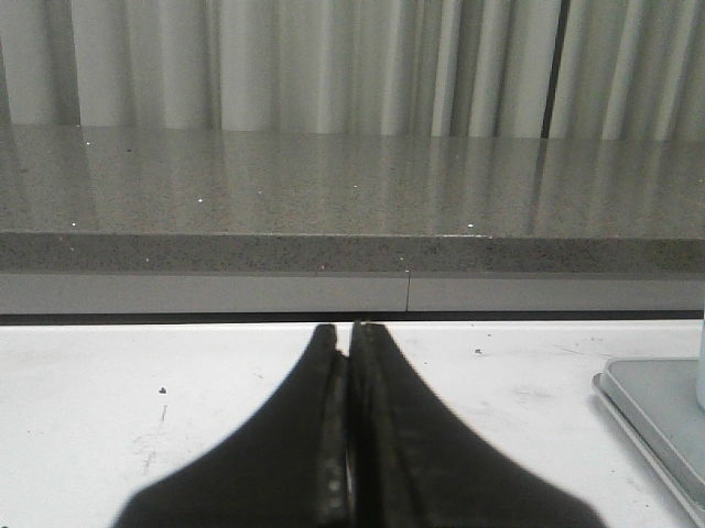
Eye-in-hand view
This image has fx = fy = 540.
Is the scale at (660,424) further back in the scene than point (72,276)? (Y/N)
N
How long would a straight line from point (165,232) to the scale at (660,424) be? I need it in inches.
approximately 16.9 in
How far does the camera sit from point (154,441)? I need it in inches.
approximately 15.0 in
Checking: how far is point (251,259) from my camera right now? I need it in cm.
approximately 52.3 cm
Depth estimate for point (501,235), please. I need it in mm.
approximately 533 mm
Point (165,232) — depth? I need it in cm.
approximately 51.1 cm
